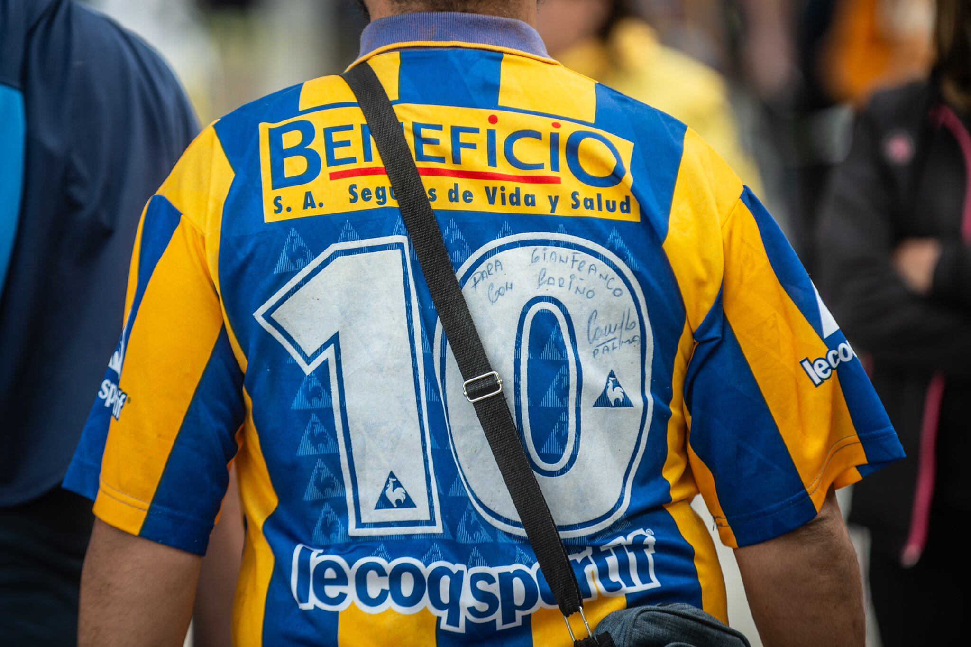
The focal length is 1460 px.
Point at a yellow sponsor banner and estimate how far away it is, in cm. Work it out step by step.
Pixel: (447, 165)
Endpoints: (260, 159), (627, 168)
Span in the image = sqrt((627 - 260)^2 + (168 - 159)^2) = 367 px
True span: about 33.6 cm
Distance = focal length * true span / span in the image = 1460 * 33.6 / 367 = 133.7 cm
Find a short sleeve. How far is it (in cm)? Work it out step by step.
Pixel: (166, 380)
Endpoints: (151, 537), (204, 132)
Span in the image = sqrt((204 - 151)^2 + (537 - 132)^2) = 408 px
True span: about 37.5 cm
Distance = focal length * true span / span in the image = 1460 * 37.5 / 408 = 134.2 cm
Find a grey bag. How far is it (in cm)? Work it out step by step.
Pixel: (669, 628)
Endpoints: (599, 623), (745, 637)
Span in the image = sqrt((745 - 599)^2 + (637 - 623)^2) = 147 px
True span: about 12.9 cm
Distance = focal length * true span / span in the image = 1460 * 12.9 / 147 = 128.1 cm
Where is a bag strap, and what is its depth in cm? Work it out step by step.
Pixel: (468, 339)
Endpoints: (356, 67), (584, 645)
Span in the image = sqrt((584 - 356)^2 + (645 - 67)^2) = 621 px
True span: about 55.8 cm
Distance = focal length * true span / span in the image = 1460 * 55.8 / 621 = 131.2 cm
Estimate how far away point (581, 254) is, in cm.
133.7
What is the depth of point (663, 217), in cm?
134.3
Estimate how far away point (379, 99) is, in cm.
133.5
